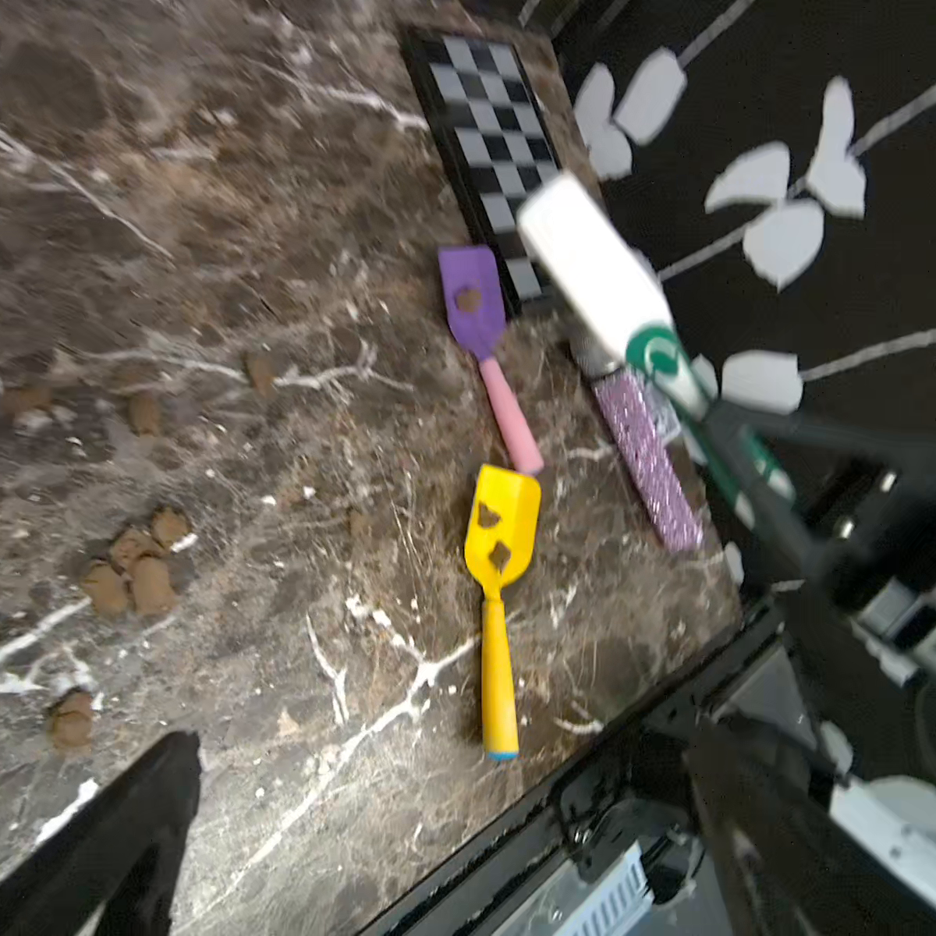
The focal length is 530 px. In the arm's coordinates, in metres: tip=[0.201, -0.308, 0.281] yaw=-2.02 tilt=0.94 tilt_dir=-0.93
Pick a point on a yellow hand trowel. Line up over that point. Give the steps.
Yellow hand trowel: pixel (501, 528)
Where the gripper would land: (196, 678)
Error right in the picture ≈ 0.216 m
Error up in the picture ≈ 0.102 m
Picture right, in the arm's axes = (cos(yaw), sin(yaw)) = (cos(-2.02), sin(-2.02)) = (-0.434, -0.901)
Picture up, in the arm's axes = (-sin(yaw), cos(yaw)) = (0.901, -0.434)
Move = error right * picture right + error up * picture up = 0.216 * (-0.434, -0.901) + 0.102 * (0.901, -0.434) = (-0.002, -0.239) m
New position = tip + move = (0.201, -0.308) + (-0.002, -0.239) = (0.199, -0.547) m
Distance to move = sqrt((-0.002)^2 + (-0.239)^2) = 0.239 m
Lined up before the move (within 0.02 m)? 0.239 >= 0.02, so no
